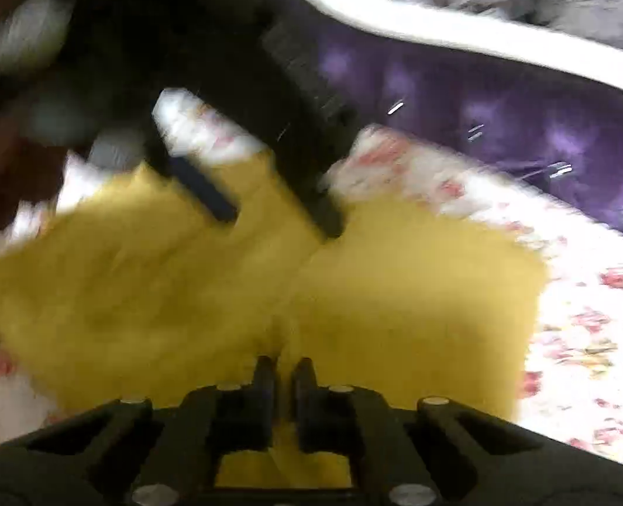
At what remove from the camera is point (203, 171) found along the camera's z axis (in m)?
0.201

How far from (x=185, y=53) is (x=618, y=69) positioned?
41.9 cm

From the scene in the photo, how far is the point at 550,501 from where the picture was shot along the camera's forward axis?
0.049 meters

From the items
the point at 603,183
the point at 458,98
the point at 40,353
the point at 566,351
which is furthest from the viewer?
the point at 458,98

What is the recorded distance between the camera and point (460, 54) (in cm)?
40.6

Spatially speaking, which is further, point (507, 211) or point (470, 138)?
point (470, 138)

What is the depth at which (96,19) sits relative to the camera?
8.6cm

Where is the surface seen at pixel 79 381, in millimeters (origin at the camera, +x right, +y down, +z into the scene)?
(-95, 53, 157)

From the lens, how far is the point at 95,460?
0.058 metres

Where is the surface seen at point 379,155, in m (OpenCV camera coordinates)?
(0.064, -0.090, 0.397)

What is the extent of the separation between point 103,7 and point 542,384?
0.241 metres

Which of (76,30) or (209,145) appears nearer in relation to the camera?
(76,30)

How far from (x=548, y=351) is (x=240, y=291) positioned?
175 millimetres

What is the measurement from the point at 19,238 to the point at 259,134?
18.9 cm

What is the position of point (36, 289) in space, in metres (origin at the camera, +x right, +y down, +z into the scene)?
(-0.139, 0.018, 0.189)

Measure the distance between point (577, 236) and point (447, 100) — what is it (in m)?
0.189

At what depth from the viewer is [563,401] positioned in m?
0.188

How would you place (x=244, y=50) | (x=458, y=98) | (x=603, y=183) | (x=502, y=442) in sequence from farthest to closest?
(x=458, y=98) > (x=603, y=183) > (x=244, y=50) > (x=502, y=442)

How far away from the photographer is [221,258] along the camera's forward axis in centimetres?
22.5

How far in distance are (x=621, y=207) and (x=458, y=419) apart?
14.80 inches

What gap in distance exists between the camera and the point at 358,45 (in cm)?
46.5

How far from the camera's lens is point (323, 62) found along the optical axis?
48.9 cm

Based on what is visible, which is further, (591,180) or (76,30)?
(591,180)
